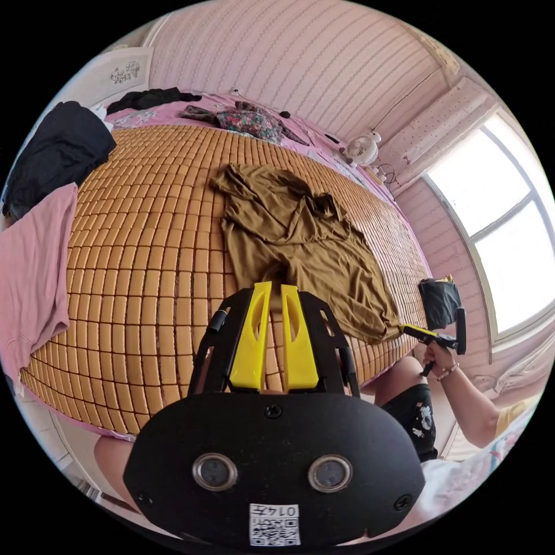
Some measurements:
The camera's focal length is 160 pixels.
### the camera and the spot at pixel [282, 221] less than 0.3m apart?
No

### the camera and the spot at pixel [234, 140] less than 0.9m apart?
Yes

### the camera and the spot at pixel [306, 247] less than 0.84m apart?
Yes

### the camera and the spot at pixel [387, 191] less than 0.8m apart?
No

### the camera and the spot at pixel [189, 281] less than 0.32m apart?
Yes

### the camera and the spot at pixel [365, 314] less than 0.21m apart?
No

